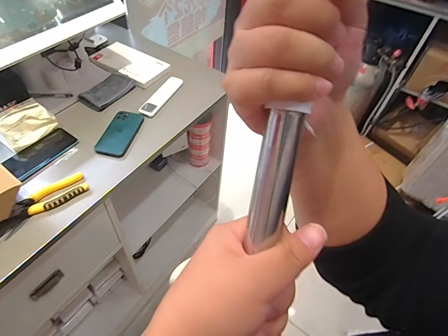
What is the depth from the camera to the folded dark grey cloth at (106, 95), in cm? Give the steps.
Opposite edges: (86, 105), (130, 78)
True span across the line of sight ≈ 14.3 cm
Apparent span = sqrt((130 - 86)^2 + (105 - 78)^2) = 52 px
Focal length ≈ 300 px
Depth = focal length * true span / apparent span = 300 * 14.3 / 52 = 82.5 cm
